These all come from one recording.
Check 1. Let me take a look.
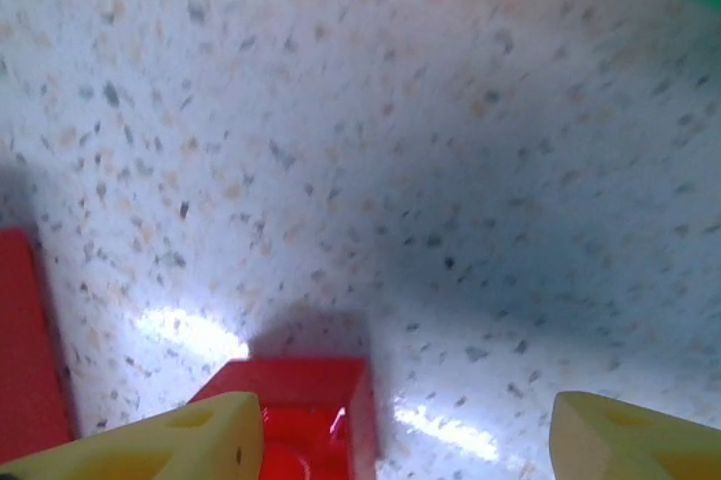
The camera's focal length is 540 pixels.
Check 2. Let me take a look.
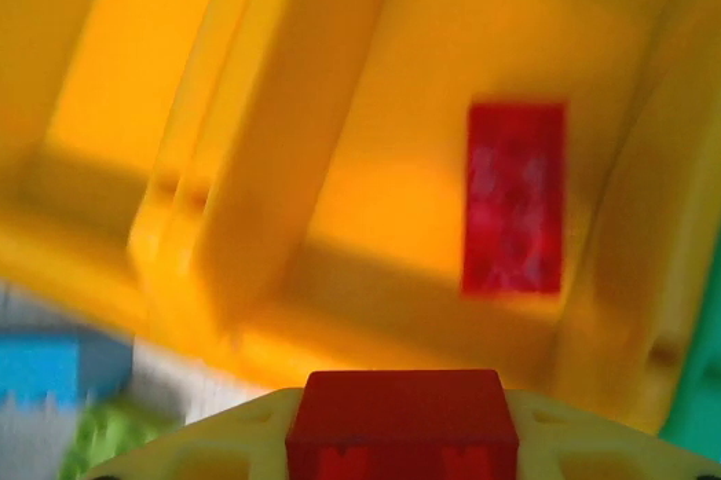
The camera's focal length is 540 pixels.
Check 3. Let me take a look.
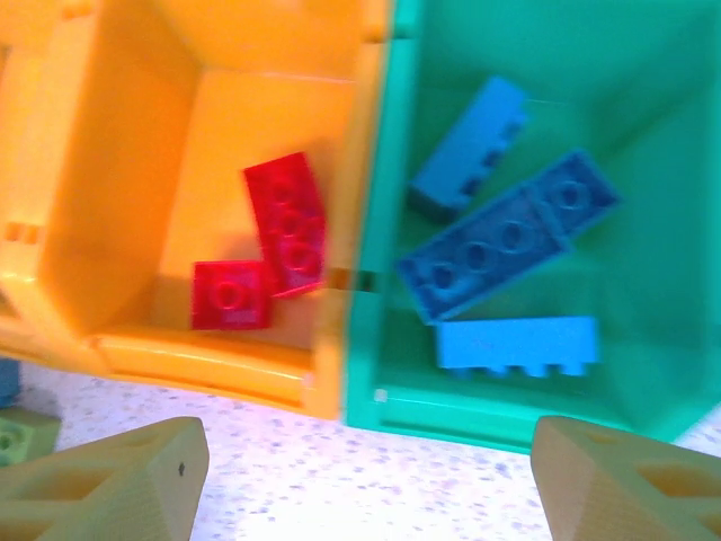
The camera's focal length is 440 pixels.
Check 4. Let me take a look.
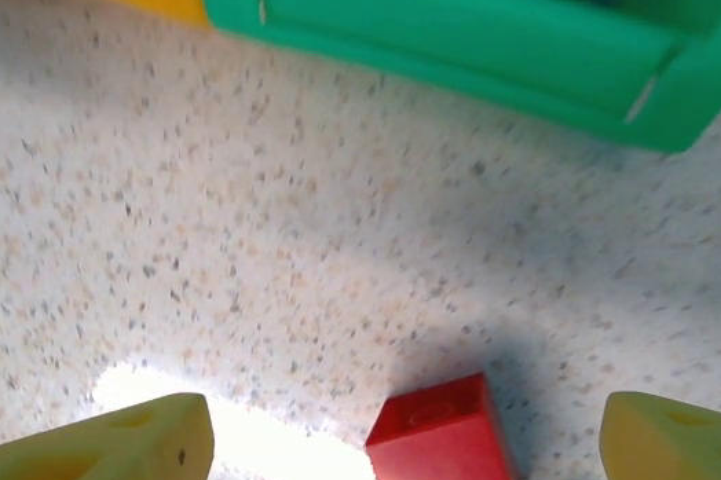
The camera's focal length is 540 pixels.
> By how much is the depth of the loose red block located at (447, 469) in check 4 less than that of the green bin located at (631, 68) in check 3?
48 millimeters
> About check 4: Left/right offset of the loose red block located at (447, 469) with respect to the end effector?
Right 11 millimeters
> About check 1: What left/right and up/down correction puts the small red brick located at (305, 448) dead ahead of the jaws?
Left 19 millimeters; down 12 millimeters
